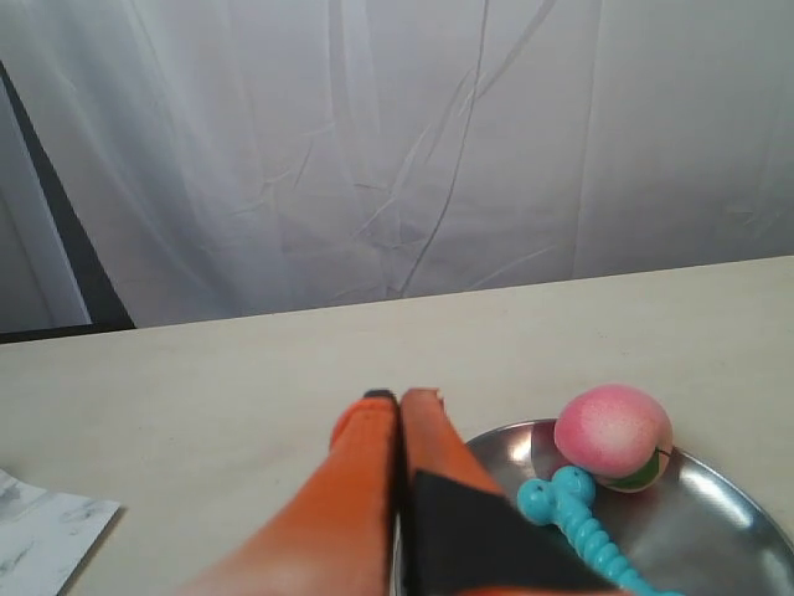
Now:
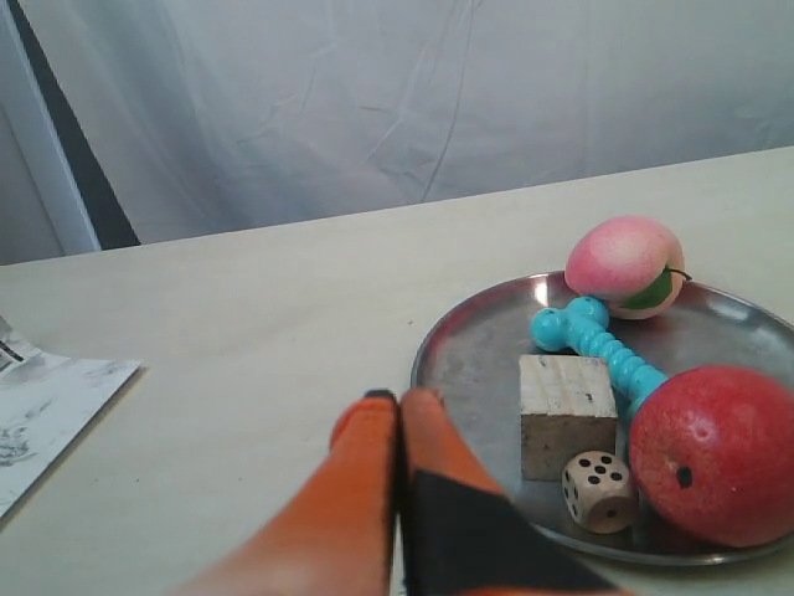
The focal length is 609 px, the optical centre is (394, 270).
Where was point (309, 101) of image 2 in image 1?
[303, 177]
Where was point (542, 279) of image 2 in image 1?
[529, 429]
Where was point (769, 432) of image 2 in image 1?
out of view
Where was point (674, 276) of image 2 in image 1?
[661, 456]
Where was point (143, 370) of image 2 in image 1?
[122, 512]
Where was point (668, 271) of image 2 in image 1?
[656, 453]
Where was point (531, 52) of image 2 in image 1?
[529, 140]
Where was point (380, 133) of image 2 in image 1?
[373, 210]
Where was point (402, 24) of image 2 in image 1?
[402, 109]
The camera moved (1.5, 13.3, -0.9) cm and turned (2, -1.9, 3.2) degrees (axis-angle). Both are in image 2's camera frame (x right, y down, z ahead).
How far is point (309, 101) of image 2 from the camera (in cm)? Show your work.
Match in image 1: (303, 177)
Lens distortion: small
Corrected for the turn = (303, 177) rotated by (-2, 1.9, -3.2) degrees = (320, 204)
Shift in y = 204 - 101 = 103 px
Pixels from centre = 204 - 270 = -66 px
Depth = (focal length * move down - pixels from centre * move ahead) / shift = (609 * 13.3 - (-66) * (-0.9)) / 103 = (8099.7 - 59.4) / 103 = 8040.3 / 103 = 78.1 cm
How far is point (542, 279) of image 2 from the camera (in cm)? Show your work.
Match in image 1: (529, 429)
Lens distortion: small
Corrected for the turn = (529, 429) rotated by (-2, 1.9, -3.2) degrees = (561, 445)
Shift in y = 445 - 279 = 166 px
Pixels from centre = 445 - 270 = 175 px
Depth = (focal length * move down - pixels from centre * move ahead) / shift = (609 * 13.3 - 175 * (-0.9)) / 166 = (8099.7 - (-157.5)) / 166 = 8257.2 / 166 = 49.7 cm
